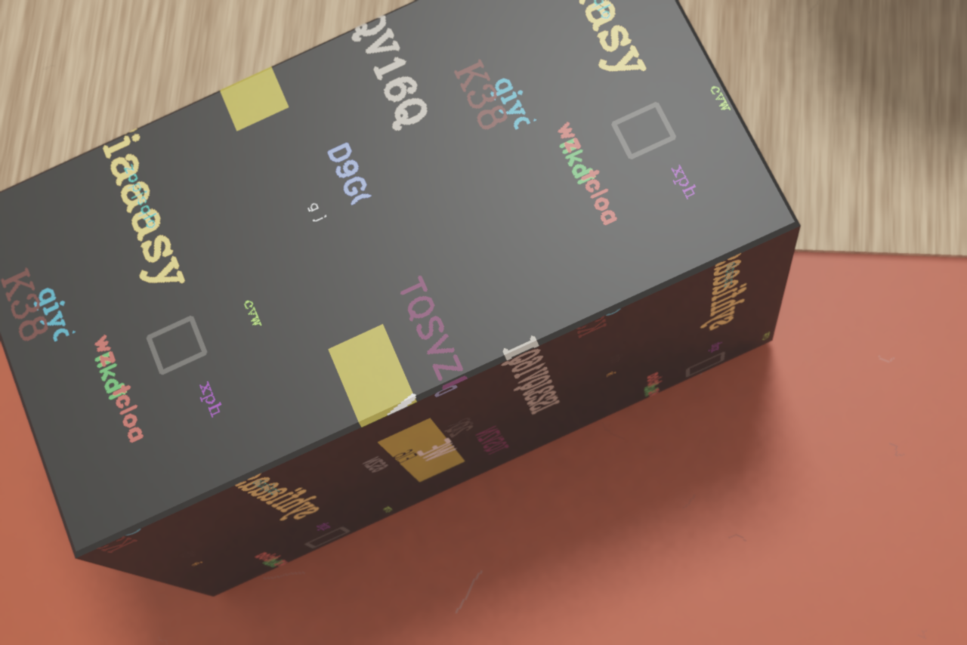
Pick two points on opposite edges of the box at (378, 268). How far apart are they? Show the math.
True span ~ 12.9 cm
Edges: (30, 428), (735, 105)
Span in the image = sqrt((735 - 30)**2 + (428 - 105)**2) = 775 px
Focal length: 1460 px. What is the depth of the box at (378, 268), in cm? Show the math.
Distance = focal length * true span / span in the image = 1460 * 12.9 / 775 = 24.3 cm
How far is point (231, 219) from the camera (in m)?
0.247
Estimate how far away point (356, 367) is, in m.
0.238
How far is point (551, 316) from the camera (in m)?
0.236
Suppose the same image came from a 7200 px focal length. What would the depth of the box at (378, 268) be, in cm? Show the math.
Distance = focal length * true span / span in the image = 7200 * 12.9 / 775 = 119.8 cm
